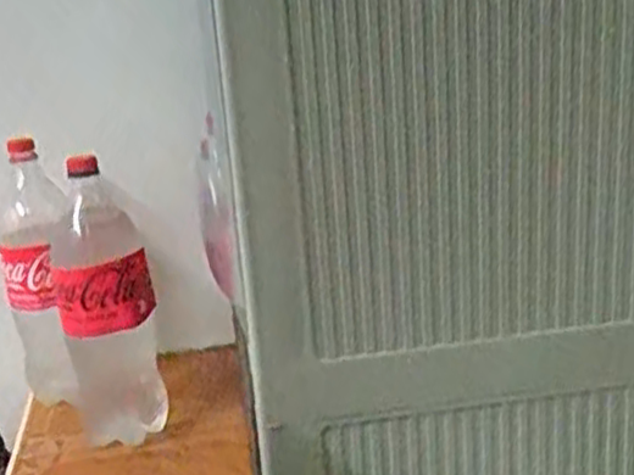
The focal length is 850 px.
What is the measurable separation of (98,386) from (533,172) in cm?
61.6

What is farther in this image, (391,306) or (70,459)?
(70,459)

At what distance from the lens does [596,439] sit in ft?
1.53

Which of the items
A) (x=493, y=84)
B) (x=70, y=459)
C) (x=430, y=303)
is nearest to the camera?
(x=493, y=84)

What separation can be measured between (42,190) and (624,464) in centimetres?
69.7

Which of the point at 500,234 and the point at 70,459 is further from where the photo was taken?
the point at 70,459

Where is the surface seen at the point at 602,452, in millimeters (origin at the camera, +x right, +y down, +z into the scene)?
(157, 118, 471)

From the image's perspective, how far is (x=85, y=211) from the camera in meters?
0.84

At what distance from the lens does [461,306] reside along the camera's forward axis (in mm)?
436

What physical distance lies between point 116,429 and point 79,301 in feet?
0.52

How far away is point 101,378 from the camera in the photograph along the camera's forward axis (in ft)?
2.96

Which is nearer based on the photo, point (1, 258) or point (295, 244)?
point (295, 244)

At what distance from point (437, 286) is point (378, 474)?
107mm

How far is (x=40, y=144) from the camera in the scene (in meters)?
0.95

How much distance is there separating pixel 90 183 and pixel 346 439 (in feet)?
1.60

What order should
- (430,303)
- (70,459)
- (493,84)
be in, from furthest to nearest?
(70,459) → (430,303) → (493,84)

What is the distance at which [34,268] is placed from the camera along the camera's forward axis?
3.014 ft

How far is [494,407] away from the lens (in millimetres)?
445

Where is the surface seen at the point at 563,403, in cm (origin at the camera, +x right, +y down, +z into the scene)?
(13.0, 8.8, 45.3)

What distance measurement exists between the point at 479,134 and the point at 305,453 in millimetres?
186

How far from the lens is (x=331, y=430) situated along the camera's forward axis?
438 mm

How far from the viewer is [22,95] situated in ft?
3.13

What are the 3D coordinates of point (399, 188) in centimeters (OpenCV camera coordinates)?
(4.0, -2.4, 41.9)
